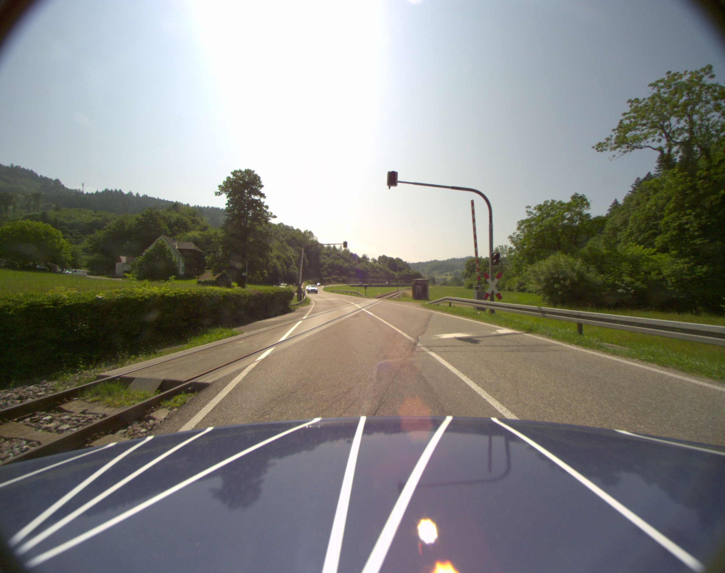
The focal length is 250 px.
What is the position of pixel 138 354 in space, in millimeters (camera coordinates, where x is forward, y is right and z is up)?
(6726, -5966, -1707)

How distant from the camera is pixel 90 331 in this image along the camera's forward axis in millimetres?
5747

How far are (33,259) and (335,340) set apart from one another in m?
91.1

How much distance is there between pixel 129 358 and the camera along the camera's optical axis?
651 centimetres

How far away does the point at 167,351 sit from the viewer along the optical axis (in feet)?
23.1

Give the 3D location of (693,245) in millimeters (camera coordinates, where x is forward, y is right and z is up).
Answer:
(18685, 24191, 3181)

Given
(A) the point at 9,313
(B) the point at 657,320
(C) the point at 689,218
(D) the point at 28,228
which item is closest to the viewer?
(A) the point at 9,313

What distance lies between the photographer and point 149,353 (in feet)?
22.3

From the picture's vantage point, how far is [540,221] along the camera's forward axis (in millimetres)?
30278

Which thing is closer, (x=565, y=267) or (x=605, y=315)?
(x=605, y=315)

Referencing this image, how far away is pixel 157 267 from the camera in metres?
69.8

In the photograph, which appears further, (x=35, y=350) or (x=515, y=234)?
(x=515, y=234)

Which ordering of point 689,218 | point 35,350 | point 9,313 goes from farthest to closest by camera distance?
point 689,218 → point 35,350 → point 9,313

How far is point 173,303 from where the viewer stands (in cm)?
752

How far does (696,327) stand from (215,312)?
74.4 ft

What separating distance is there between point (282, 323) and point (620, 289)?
26.6m

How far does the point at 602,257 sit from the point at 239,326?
31603mm

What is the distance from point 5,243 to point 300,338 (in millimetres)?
88662

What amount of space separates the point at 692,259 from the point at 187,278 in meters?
96.4

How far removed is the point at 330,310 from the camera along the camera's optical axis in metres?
16.4

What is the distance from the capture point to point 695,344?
4.24m

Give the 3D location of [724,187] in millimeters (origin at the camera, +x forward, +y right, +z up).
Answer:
(18455, 26163, 7391)
